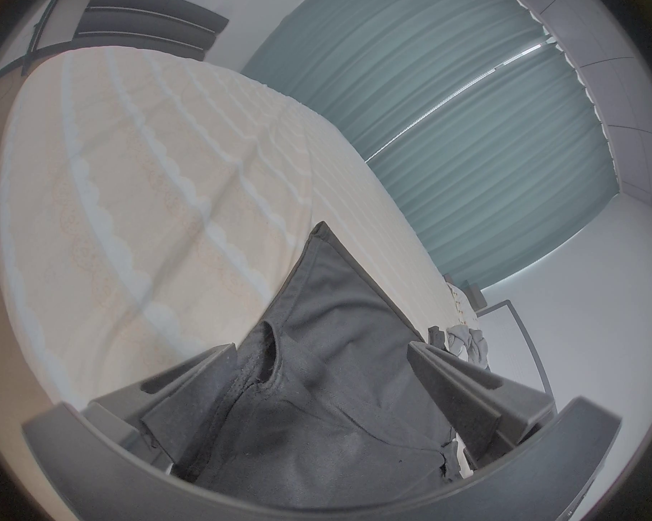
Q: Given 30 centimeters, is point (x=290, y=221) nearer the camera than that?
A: Yes
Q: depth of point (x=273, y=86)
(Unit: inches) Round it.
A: Roughly 52 inches
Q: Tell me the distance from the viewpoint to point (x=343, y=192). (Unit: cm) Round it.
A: Roughly 44 centimeters
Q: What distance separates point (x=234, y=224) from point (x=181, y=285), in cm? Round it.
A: Roughly 8 centimeters
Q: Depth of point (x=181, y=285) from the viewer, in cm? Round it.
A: Roughly 10 centimeters
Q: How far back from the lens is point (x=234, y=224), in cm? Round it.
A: Roughly 16 centimeters
